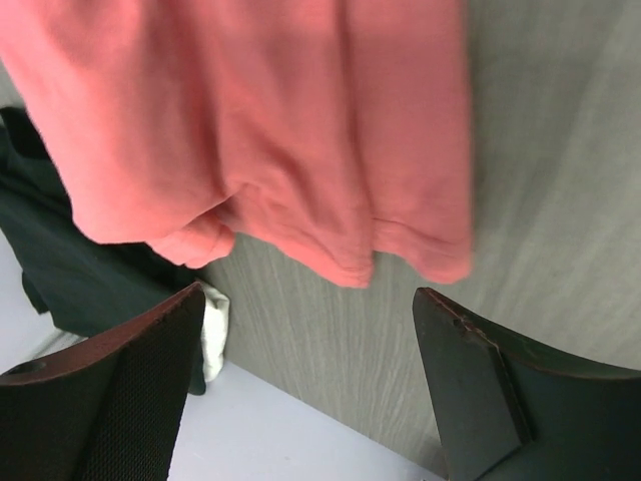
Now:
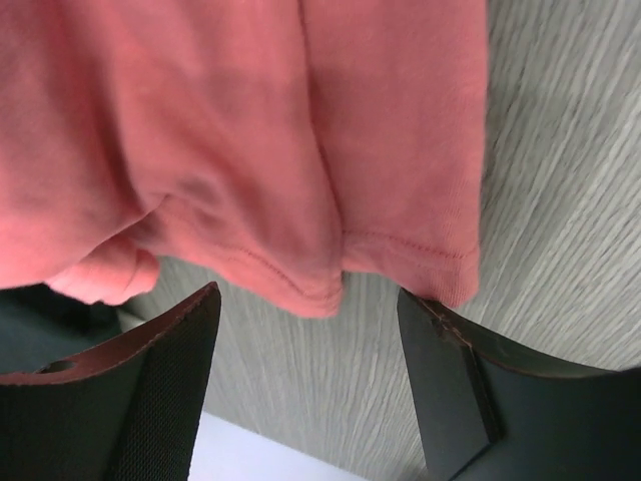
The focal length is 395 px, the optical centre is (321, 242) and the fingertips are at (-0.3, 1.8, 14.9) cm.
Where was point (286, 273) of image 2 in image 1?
[329, 249]
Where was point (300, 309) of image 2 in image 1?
[339, 279]
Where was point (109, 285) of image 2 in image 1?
[198, 249]
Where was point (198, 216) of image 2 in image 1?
[267, 201]
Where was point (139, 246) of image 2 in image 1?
[222, 222]
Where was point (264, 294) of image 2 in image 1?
[312, 266]
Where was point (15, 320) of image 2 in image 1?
[121, 275]
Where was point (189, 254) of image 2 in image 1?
[257, 231]
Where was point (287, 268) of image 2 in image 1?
[330, 245]
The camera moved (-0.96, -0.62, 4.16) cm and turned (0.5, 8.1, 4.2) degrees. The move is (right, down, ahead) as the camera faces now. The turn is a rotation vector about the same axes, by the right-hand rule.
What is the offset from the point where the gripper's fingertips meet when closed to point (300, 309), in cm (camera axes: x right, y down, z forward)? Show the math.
In image 1: (339, 279)
Lens distortion: small
With the camera's turn undone = (339, 279) rotated by (-0.5, -8.1, -4.2) degrees = (286, 283)
Shift in y = 283 - 309 = -26 px
Pixels from centre = 283 - 242 = 41 px
Depth = (focal length · move down - pixels from centre · move ahead) / shift = (395 · (-0.62) - 41 · 4.16) / (-26) = (-244.9 - 170.56) / (-26) = -415.46 / (-26) = 16.0 cm
Right of the camera = (x - centre x) · depth / focal length = (300 - 321) · 16.0 / 395 = -0.9 cm
Down from the camera = (y - centre y) · depth / focal length = (309 - 242) · 16.0 / 395 = 2.7 cm
From the fingertips = (right, down, depth) - fingertips = (-0.9, 2.7, 16.0) - (-0.3, 1.8, 14.9) = (-0.6, 0.9, 1.1) cm
Between the fingers? maybe
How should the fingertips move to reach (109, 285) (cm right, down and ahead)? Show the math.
In image 1: (198, 249)
Lens distortion: small, but the parallax is too slight for a reliable depth
Estimated depth ≈ 14.6 cm
Right of the camera = (x - centre x) · depth / focal length = (109 - 321) · 14.6 / 395 = -7.8 cm
Down from the camera = (y - centre y) · depth / focal length = (285 - 242) · 14.6 / 395 = 1.6 cm
From the fingertips = (right, down, depth) - fingertips = (-7.8, 1.6, 14.6) - (-0.3, 1.8, 14.9) = (-7.5, -0.2, -0.3) cm
Between the fingers? no
